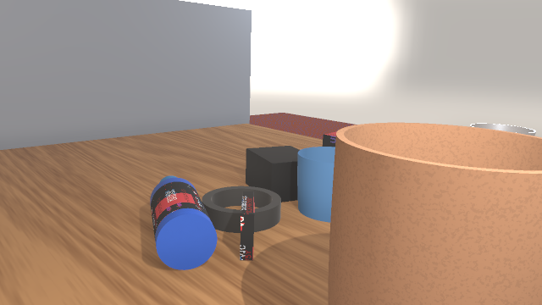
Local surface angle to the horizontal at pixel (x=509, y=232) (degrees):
90
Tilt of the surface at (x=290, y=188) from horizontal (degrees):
90
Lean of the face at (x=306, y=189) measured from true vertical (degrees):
3
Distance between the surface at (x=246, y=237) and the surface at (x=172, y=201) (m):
0.081
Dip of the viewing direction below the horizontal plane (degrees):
13
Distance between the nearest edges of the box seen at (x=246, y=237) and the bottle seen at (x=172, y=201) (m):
0.023
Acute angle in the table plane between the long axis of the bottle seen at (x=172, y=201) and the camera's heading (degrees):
19
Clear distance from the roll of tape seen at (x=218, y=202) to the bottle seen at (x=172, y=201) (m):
0.005
